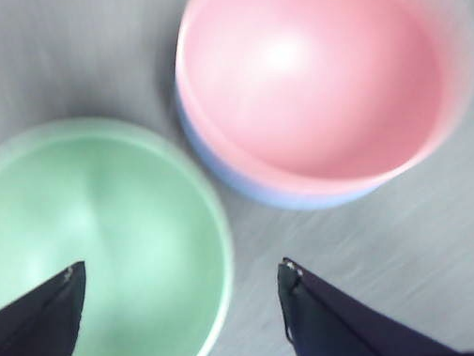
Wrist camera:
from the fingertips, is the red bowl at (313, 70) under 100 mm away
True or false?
false

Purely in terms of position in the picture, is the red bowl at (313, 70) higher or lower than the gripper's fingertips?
In the picture, the red bowl at (313, 70) appears higher than the gripper's fingertips.

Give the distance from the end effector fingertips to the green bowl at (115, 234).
About 0.161 m straight-line.

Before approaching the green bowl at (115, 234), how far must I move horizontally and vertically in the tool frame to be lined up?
Shift 0.046 m to the left and 0.058 m down.

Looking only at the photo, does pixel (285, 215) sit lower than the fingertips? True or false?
False.

